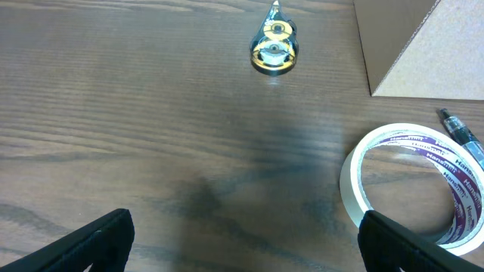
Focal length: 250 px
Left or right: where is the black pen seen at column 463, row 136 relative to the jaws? Right.
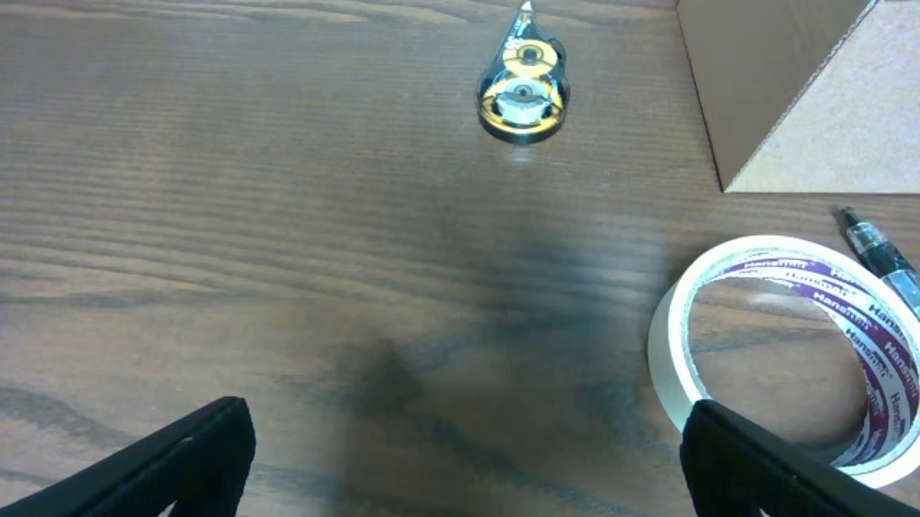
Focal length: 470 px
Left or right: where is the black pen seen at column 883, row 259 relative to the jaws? Right.
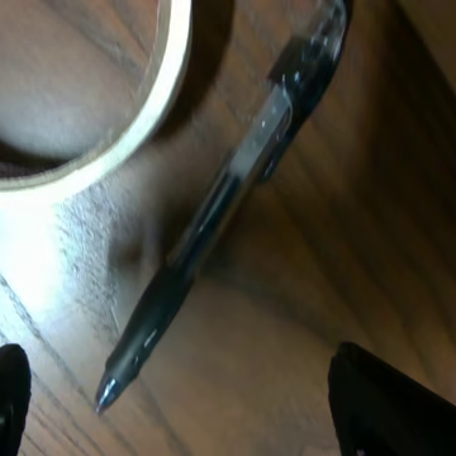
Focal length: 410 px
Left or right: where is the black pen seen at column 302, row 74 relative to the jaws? Right.
